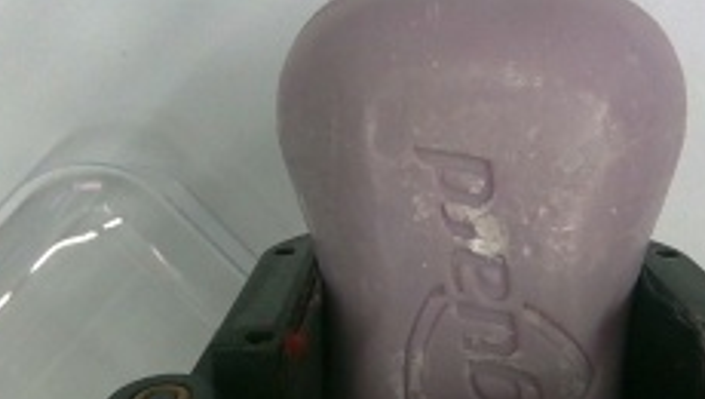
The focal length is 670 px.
distance from point <185, 222> to the pale purple soap bar seen at <479, 207> is roughly 11.3 cm
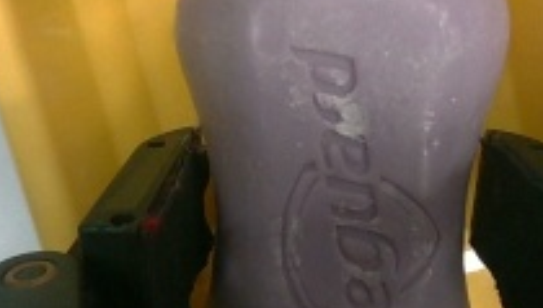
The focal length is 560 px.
distance from the glossy yellow dish seen at <19, 14> to point <125, 68> is roughly 2.5 cm
